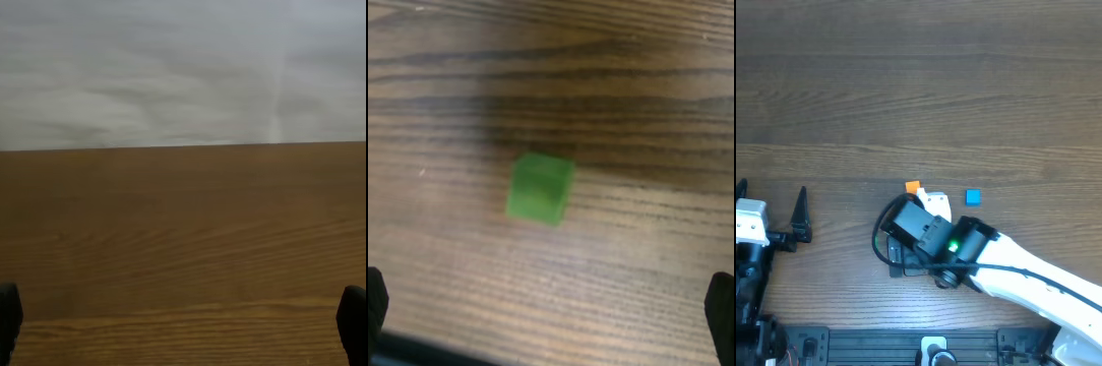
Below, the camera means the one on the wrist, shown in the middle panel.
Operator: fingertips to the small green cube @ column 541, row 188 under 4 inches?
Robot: Yes.
